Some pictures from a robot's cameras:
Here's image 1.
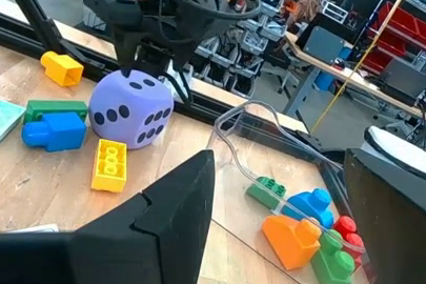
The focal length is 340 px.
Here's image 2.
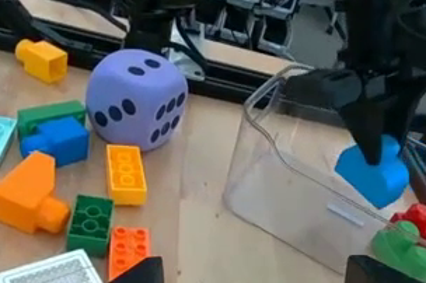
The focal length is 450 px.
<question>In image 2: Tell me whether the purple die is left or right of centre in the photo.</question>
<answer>Left</answer>
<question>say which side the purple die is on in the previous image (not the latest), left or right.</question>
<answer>Left</answer>
